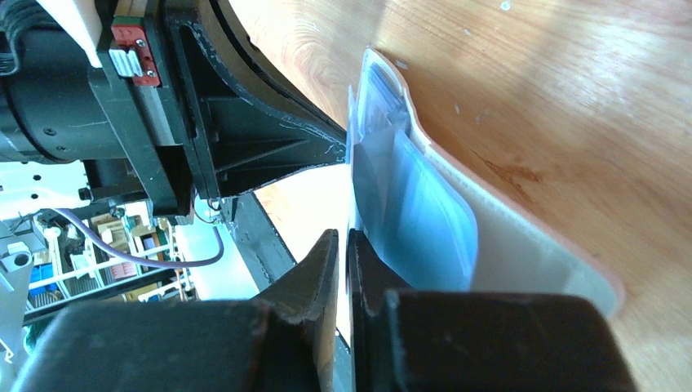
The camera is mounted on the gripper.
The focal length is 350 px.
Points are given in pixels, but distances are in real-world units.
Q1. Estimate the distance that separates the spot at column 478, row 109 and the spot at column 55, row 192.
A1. 41.7 cm

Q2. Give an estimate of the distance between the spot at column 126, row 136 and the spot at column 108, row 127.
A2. 1.4 cm

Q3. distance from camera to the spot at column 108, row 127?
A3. 12.6 cm

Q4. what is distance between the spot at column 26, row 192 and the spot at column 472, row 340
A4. 45.5 cm

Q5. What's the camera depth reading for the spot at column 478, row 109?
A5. 13.8 cm

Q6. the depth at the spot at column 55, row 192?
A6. 35.9 cm

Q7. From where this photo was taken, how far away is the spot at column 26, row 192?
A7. 34.7 cm

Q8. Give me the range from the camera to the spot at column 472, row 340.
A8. 3.1 cm

